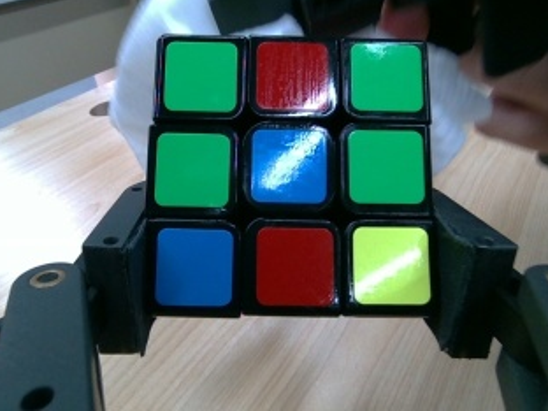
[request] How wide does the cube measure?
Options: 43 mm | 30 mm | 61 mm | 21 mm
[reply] 61 mm
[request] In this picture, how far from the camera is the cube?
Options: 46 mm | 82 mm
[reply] 82 mm
